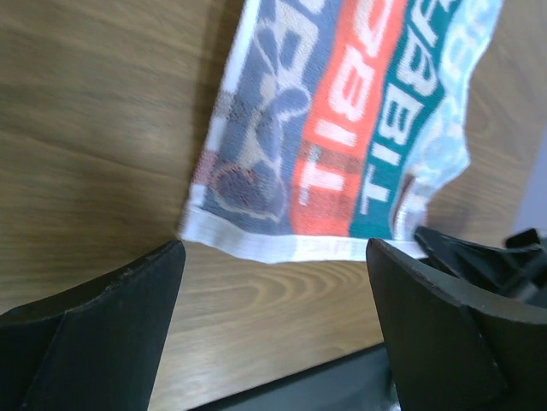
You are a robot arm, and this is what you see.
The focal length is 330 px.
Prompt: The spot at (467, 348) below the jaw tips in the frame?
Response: Yes.

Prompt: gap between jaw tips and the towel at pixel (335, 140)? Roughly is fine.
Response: 3 inches from the fingertips.

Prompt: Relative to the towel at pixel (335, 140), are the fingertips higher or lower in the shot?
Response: The fingertips are lower in the shot.

